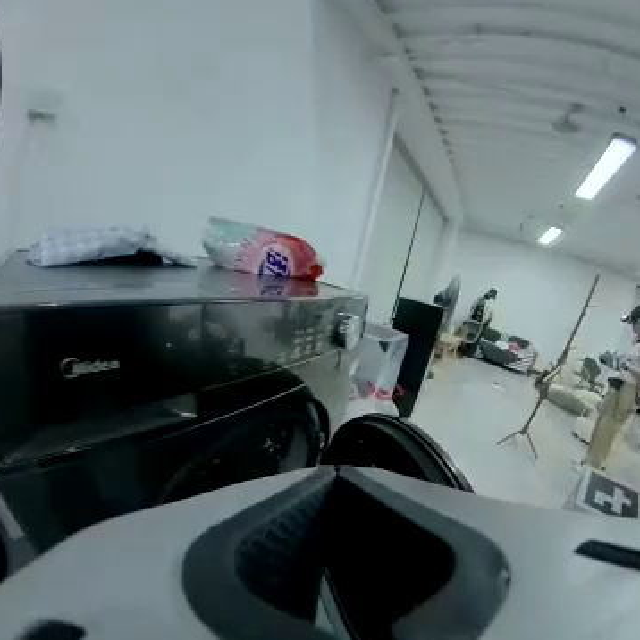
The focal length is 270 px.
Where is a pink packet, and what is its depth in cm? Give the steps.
Location: (265, 254)
Edge pixels: (202, 238), (322, 265)
Apparent size = √((322 − 202)² + (265 − 238)²) = 123 px
Actual size ≈ 26.2 cm
Depth = focal length × actual size / apparent size = 270 × 26.2 / 123 = 57.5 cm
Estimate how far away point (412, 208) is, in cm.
319.1
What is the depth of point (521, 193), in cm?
315.9
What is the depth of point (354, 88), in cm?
135.2
